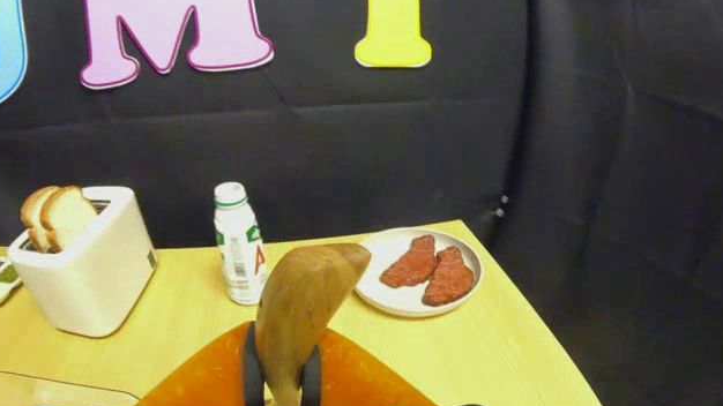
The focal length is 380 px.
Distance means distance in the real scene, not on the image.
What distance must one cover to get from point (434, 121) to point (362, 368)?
0.731 metres

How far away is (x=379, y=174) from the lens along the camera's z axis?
79.0 centimetres

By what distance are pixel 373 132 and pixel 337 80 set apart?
0.465 ft

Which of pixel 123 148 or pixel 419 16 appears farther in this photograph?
pixel 419 16

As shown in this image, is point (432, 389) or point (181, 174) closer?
point (432, 389)

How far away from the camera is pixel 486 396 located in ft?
1.151

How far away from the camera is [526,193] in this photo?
0.895 meters

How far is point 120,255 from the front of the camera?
1.456ft

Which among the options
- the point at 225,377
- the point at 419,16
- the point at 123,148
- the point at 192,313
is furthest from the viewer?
the point at 419,16

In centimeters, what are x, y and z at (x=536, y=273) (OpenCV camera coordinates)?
(48.3, 22.6, 91.2)

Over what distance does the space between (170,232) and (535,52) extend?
3.138 ft

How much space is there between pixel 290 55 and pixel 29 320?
2.272 feet

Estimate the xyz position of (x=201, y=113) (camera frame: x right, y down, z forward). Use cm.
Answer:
(-28.7, -18.3, 60.8)

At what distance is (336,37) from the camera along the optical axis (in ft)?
2.051

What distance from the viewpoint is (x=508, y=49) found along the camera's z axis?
0.757 m

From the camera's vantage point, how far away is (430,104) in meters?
0.754

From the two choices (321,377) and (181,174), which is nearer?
(321,377)

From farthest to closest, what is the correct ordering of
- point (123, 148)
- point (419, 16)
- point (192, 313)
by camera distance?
point (419, 16)
point (123, 148)
point (192, 313)

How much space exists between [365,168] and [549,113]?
47.4 cm

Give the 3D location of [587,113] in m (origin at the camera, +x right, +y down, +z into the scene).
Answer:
(0.533, -0.202, 0.712)

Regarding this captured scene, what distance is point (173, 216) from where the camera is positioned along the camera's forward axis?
0.684 m

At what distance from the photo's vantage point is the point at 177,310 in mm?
480

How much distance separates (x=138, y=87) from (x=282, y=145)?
30.4 centimetres
